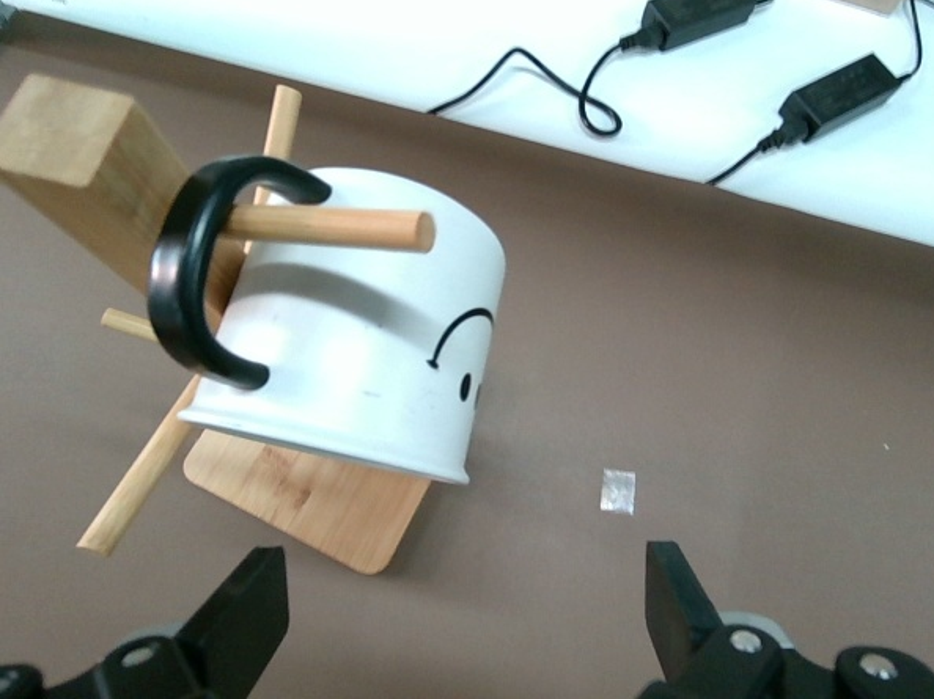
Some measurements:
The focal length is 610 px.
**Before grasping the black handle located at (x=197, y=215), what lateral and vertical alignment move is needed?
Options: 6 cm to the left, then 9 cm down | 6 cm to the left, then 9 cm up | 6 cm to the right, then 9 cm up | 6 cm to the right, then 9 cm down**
6 cm to the left, then 9 cm up

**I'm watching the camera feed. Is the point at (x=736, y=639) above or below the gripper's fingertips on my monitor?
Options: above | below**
below

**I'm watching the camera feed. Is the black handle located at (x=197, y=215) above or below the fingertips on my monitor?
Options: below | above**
above

